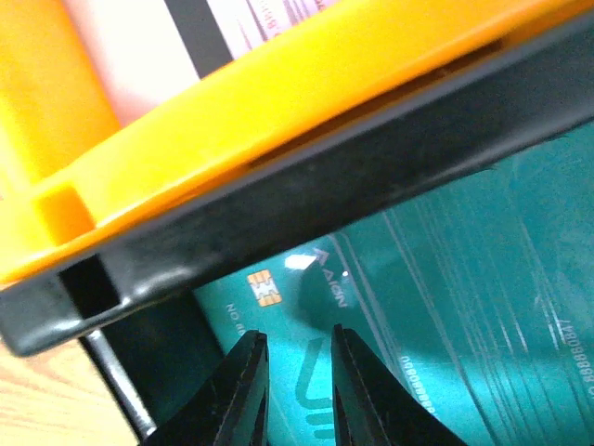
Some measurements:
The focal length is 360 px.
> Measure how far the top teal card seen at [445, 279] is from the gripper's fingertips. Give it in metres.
0.043 m away.
